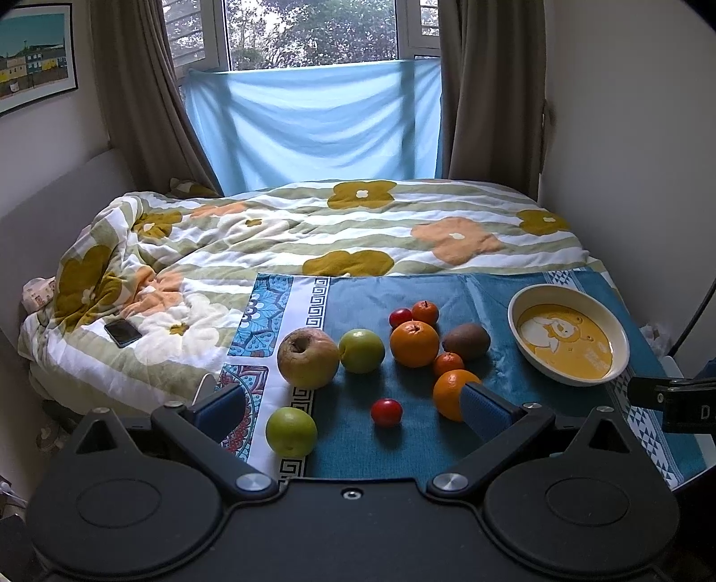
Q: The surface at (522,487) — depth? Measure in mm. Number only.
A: 55
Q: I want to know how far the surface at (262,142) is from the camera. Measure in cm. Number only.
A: 154.9
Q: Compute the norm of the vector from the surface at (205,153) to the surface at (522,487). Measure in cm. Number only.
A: 192.5
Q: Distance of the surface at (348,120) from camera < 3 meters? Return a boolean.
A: True
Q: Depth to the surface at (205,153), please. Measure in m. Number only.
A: 1.545
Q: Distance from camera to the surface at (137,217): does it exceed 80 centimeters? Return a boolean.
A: True
